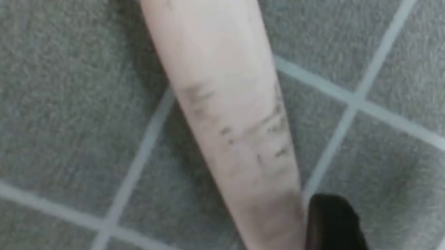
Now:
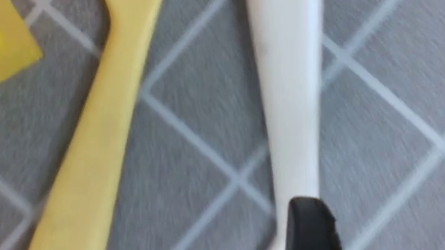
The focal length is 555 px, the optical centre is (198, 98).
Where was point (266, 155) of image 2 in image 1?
out of view
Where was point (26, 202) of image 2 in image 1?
out of view
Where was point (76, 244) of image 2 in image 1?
out of view
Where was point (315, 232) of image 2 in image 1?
on the gripper
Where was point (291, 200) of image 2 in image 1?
on the gripper
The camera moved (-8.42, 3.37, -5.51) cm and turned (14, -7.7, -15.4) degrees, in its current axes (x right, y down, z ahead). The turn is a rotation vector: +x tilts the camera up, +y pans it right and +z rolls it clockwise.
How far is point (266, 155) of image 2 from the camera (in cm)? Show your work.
In image 1: out of view, so can't triangulate
Depth by eye ≈ 17.0 cm
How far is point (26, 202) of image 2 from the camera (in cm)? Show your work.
In image 1: out of view, so can't triangulate
Depth by eye ≈ 16.9 cm
